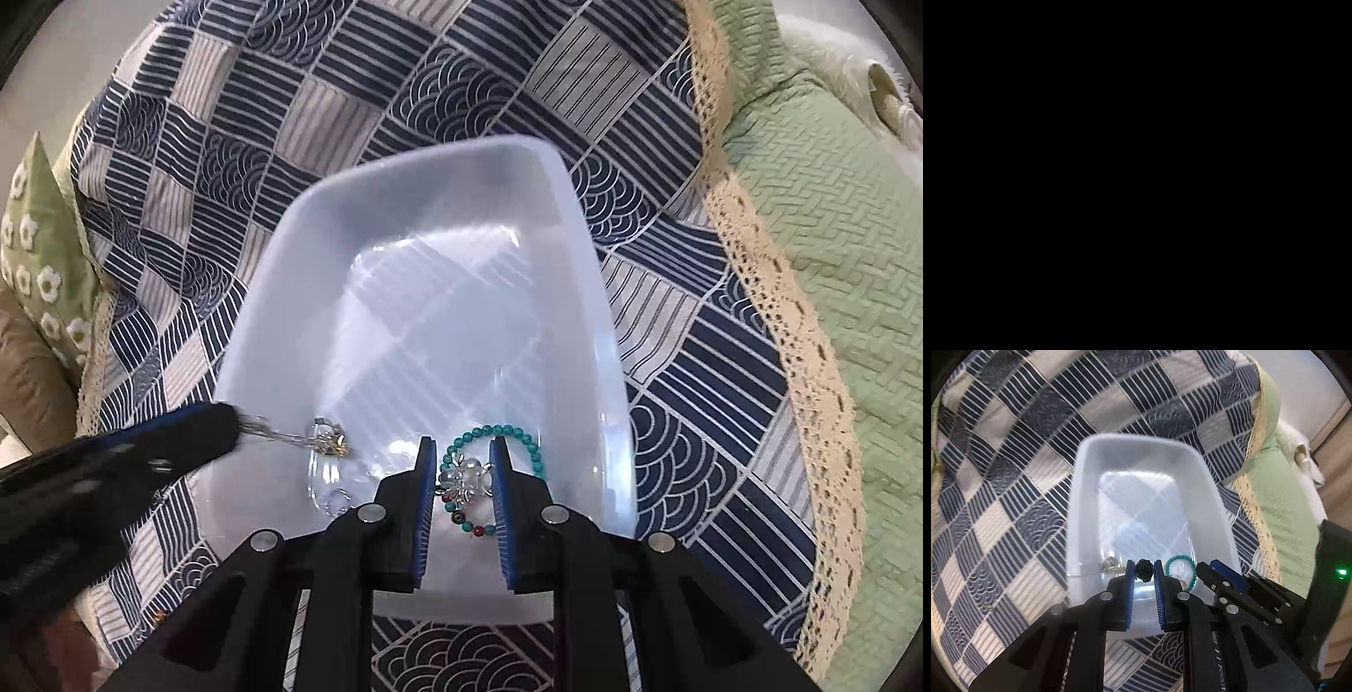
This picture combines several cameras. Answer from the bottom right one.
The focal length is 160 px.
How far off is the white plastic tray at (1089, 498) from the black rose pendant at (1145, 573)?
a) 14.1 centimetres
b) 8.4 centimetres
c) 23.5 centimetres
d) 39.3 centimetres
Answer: a)
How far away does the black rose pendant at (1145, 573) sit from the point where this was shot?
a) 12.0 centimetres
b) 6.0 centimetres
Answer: a)
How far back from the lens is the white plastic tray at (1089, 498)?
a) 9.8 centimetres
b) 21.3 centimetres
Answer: b)
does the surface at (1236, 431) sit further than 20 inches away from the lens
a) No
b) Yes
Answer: a)
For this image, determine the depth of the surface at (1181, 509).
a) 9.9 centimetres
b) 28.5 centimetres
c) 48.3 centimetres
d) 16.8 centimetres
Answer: b)
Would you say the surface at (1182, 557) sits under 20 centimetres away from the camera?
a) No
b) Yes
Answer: a)
